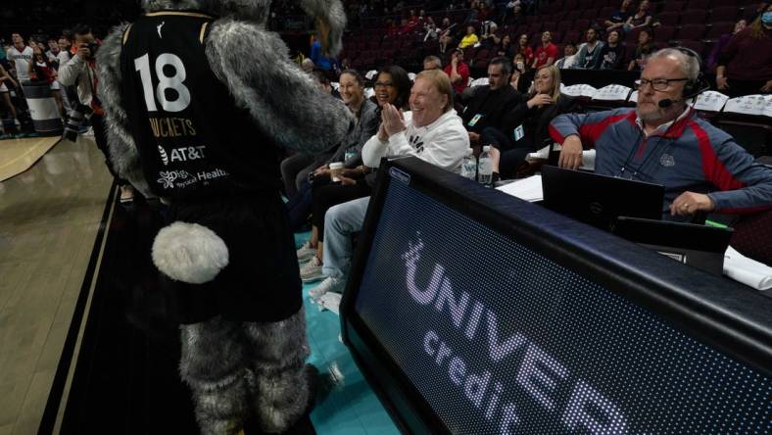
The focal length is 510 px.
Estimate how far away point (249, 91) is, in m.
1.154
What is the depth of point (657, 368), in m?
0.630
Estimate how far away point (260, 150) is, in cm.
130.0
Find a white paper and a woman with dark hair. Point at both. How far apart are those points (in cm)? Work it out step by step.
White paper: pixel (525, 188), depth ≈ 167.9 cm
Woman with dark hair: pixel (351, 175), depth ≈ 254.8 cm
Offset across the image ≈ 63.9 cm
Depth offset = 254.8 - 167.9 = 86.9 cm
Total distance = sqrt(offset across the image^2 + depth offset^2) = sqrt(63.9^2 + 86.9^2) = 107.9 cm
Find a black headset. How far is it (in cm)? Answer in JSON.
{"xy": [690, 84], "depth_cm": 164.0}
